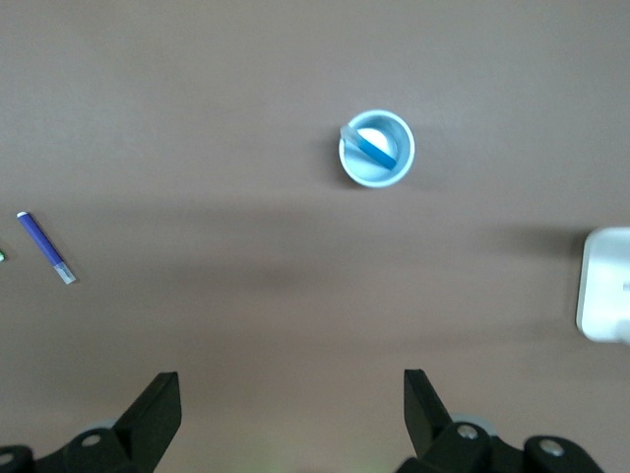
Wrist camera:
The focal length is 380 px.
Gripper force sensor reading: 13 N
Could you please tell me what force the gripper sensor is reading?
The gripper force sensor is reading 13 N.
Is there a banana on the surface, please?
No, there isn't.
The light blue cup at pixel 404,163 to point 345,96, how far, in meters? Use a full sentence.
The direct distance between the light blue cup at pixel 404,163 and point 345,96 works out to 0.143 m.
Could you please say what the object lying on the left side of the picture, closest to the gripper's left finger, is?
A purplish-blue marker.
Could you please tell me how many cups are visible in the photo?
There is one cup visible.
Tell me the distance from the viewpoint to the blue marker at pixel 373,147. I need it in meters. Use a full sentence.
The blue marker at pixel 373,147 sits 0.504 m from the camera.
